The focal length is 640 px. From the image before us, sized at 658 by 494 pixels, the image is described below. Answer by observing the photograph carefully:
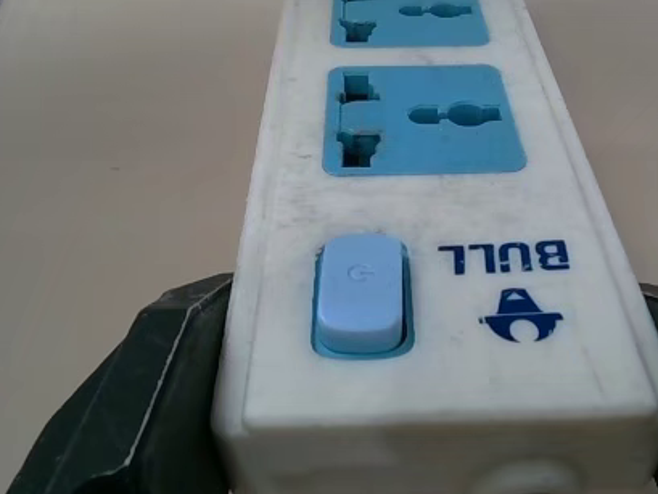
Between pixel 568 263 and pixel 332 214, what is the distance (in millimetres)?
33

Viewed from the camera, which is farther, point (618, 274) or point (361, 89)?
point (361, 89)

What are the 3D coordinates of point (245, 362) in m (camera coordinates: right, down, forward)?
(-0.010, 0.013, 0.074)

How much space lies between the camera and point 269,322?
7.8 centimetres

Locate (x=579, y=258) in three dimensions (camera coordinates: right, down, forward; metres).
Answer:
(0.033, 0.001, 0.081)

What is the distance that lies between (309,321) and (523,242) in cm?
3.1

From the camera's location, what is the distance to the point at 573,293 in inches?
3.04

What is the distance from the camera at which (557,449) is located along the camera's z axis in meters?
0.071

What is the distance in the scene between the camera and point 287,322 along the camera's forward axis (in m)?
0.078

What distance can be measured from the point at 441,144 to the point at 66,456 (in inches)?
2.67

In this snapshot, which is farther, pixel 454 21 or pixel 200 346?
pixel 454 21

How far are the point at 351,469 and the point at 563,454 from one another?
0.081 ft

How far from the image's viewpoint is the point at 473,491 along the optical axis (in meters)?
0.076

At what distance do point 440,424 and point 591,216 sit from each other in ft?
0.128

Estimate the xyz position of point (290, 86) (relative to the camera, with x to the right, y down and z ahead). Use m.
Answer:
(-0.007, -0.029, 0.116)

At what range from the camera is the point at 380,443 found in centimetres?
7.1

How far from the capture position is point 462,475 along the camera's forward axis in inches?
2.94

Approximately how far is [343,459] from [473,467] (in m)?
0.015

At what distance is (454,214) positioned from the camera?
0.088 m

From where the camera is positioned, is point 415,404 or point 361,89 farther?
point 361,89

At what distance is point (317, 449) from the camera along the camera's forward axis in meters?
0.072
